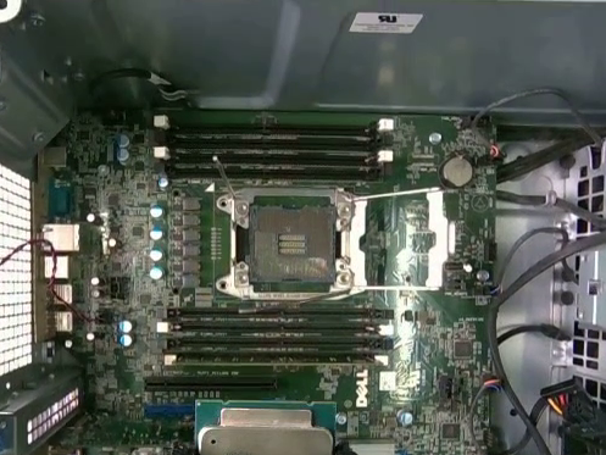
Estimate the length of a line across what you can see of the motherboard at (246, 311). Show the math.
Actual size: about 29.6 cm
Endpoints: (53, 306), (483, 318)
Apparent size = sqrt((483 - 53)^2 + (318 - 306)^2) = 430 px
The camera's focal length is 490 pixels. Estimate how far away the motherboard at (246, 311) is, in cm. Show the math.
Depth = focal length * actual size / apparent size = 490 * 29.6 / 430 = 33.7 cm
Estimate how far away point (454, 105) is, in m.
0.320
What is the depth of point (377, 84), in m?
0.291
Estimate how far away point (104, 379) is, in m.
0.335
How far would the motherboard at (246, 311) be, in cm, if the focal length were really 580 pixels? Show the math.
Depth = focal length * actual size / apparent size = 580 * 29.6 / 430 = 39.9 cm
